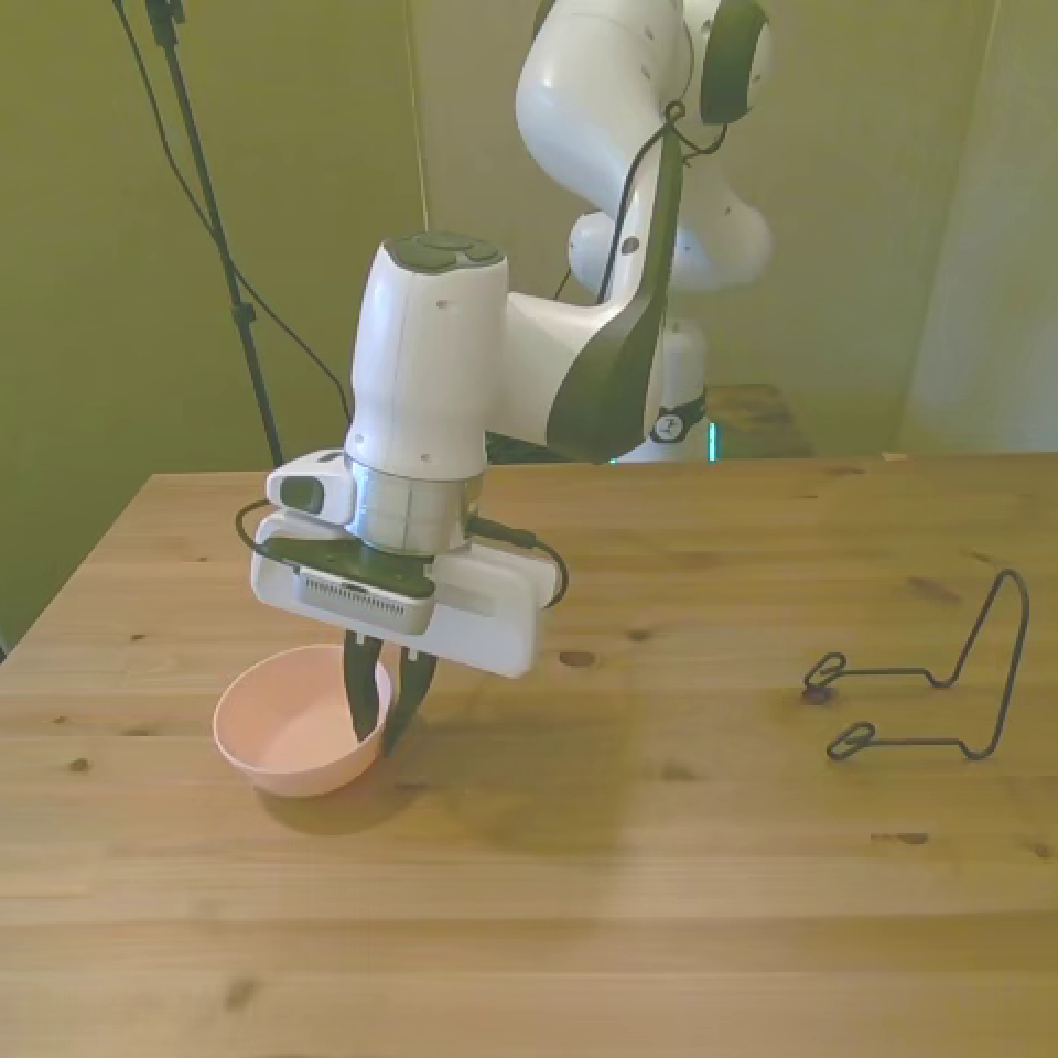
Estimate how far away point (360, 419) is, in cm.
51.2
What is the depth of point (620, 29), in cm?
62.3
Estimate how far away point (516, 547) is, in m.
0.541
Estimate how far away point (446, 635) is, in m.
0.556
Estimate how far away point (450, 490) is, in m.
0.513
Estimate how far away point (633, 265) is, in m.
0.577
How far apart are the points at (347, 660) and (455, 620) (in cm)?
9.3
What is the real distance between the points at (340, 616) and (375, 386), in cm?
16.6
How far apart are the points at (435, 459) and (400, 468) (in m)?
0.021
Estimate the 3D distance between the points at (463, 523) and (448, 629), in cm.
7.1
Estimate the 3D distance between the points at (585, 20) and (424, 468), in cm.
36.3
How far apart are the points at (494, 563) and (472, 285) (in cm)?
16.4
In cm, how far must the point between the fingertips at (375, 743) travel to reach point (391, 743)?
2.3
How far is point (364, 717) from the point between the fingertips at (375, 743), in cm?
2.5
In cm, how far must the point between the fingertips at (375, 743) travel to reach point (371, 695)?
3.8
